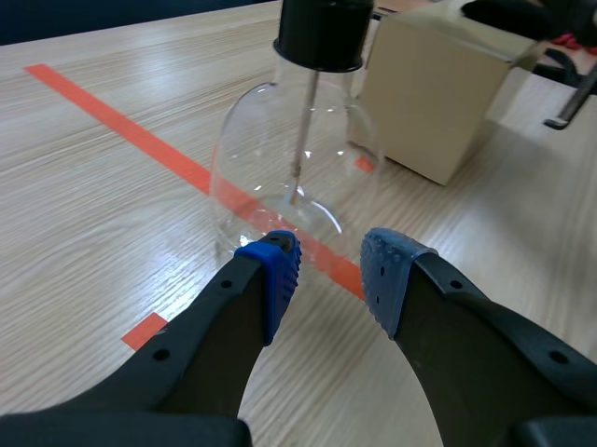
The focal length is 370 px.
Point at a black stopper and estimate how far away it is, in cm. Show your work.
Pixel: (322, 33)
Opposite edges: (278, 36), (365, 36)
Size in pixels = 365 - 278 = 87 px
True size ≈ 3.5 cm
Distance = focal length * true size / size in pixels = 370 * 3.5 / 87 = 14.9 cm
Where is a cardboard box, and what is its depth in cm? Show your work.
Pixel: (440, 78)
Opposite edges: (396, 160), (470, 20)
Size in pixels = sqrt((470 - 396)^2 + (160 - 20)^2) = 158 px
True size ≈ 12.2 cm
Distance = focal length * true size / size in pixels = 370 * 12.2 / 158 = 28.6 cm
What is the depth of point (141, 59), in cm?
40.1
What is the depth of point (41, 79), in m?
0.342
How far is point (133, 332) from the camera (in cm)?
17.9
